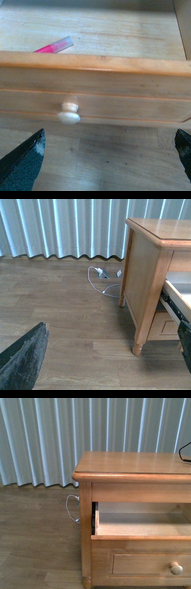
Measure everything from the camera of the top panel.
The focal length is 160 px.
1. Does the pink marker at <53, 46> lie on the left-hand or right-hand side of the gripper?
Left
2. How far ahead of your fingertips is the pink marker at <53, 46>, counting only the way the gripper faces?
17.7 cm
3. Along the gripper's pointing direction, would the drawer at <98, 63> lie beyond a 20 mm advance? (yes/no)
Yes
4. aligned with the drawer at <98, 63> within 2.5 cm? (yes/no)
No
